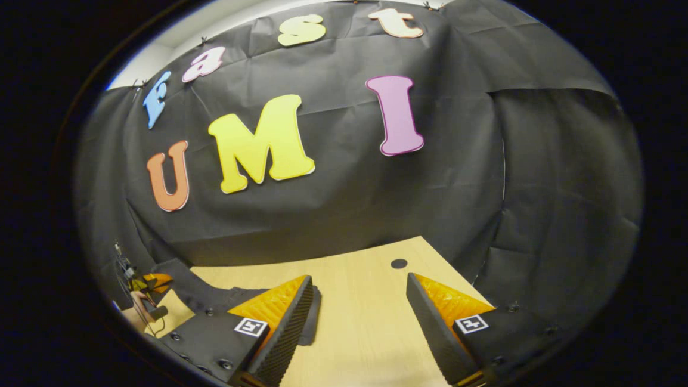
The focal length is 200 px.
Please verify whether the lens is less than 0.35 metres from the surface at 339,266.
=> no
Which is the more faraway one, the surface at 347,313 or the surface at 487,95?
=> The surface at 487,95 is further away.
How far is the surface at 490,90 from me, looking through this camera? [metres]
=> 0.52 metres from the camera.
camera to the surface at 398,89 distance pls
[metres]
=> It's 0.53 metres away.
